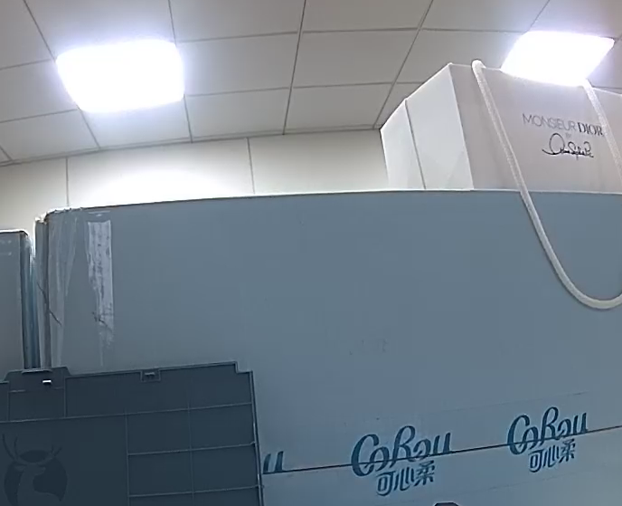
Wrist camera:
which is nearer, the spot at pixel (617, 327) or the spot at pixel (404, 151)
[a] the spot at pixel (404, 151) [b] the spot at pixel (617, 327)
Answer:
b
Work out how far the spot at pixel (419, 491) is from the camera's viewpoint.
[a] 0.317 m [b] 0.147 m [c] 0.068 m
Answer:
a
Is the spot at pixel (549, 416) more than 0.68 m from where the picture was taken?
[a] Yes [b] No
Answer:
b
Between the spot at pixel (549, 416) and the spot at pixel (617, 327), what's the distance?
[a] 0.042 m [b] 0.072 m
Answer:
b
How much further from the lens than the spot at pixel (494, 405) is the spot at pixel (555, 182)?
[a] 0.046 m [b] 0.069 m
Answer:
b
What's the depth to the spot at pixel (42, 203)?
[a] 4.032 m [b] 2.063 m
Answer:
a
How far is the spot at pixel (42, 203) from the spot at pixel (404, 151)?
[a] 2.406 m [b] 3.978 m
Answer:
b
